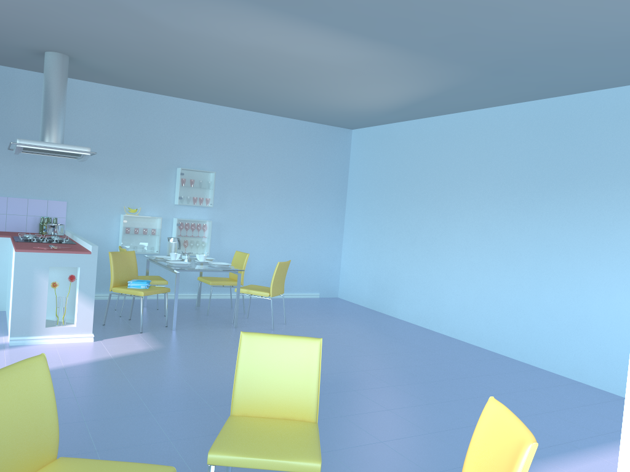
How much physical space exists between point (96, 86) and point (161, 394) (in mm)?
4183

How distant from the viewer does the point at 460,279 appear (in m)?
5.87

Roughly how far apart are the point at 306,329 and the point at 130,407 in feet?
9.00

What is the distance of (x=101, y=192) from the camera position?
6.35 meters

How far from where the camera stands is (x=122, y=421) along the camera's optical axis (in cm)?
297

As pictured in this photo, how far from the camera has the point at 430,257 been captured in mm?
6332

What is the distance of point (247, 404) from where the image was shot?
2.23 metres

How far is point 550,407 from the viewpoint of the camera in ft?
12.5

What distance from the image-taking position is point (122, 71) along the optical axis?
5565 mm

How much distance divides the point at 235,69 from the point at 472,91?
7.36 feet

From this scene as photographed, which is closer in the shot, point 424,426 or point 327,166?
point 424,426

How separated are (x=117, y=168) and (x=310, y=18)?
3.69 m

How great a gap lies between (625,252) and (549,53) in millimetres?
1683

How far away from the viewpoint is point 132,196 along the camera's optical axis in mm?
6534

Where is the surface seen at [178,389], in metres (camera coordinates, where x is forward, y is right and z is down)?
(3.55, -0.89, 1.00)

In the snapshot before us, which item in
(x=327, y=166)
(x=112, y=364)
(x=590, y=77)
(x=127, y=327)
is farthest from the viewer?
(x=327, y=166)

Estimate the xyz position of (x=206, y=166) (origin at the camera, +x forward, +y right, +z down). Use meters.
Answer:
(6.96, -1.39, -0.88)

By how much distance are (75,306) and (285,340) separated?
294 centimetres

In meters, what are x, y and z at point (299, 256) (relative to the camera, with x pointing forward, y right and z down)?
(7.76, -0.22, 0.29)

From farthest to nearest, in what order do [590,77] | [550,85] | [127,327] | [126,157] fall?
[126,157] > [127,327] > [550,85] > [590,77]

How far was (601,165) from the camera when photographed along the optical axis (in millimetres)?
4622

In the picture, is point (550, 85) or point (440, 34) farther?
point (550, 85)
